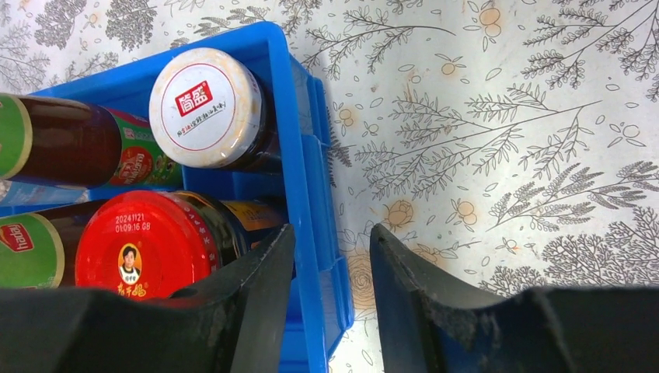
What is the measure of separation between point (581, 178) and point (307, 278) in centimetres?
18.2

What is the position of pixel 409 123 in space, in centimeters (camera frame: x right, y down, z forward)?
(5.5, -4.8, 24.0)

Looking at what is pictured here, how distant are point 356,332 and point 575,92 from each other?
0.724ft

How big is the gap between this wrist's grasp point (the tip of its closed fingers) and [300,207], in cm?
3.1

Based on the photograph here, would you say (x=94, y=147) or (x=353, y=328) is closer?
(x=94, y=147)

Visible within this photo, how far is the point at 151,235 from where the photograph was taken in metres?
0.128

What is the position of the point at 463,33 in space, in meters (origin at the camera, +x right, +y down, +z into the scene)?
(0.090, -0.108, 0.230)

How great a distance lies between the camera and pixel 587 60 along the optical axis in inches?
8.24

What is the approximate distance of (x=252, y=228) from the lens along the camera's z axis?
166 mm

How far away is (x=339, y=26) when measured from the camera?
25.4cm

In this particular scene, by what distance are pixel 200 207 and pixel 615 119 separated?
0.800 feet

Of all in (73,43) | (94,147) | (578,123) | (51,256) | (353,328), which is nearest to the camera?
(51,256)

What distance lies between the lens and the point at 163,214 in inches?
5.04

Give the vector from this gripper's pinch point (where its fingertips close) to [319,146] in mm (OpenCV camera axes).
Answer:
(-7, -43, 44)

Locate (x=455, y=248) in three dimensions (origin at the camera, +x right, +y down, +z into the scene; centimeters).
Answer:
(8.5, 4.0, 23.1)

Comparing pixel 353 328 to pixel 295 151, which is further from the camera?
pixel 353 328

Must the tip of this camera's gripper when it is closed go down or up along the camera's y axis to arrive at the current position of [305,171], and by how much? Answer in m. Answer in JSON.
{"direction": "up", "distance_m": 0.028}

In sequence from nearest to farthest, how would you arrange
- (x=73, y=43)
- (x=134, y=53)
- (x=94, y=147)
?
(x=94, y=147), (x=134, y=53), (x=73, y=43)

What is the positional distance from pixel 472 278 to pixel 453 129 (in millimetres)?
103

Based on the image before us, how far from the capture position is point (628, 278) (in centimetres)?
20.4

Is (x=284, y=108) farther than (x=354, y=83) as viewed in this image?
No

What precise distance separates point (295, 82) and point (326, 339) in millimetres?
138

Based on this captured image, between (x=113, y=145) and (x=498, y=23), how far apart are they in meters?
0.257

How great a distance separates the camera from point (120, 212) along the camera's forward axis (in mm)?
134

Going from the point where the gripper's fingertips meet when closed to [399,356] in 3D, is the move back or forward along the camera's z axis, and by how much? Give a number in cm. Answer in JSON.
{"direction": "back", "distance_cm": 6.7}

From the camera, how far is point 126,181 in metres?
0.217

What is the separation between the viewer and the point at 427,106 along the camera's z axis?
23.6cm
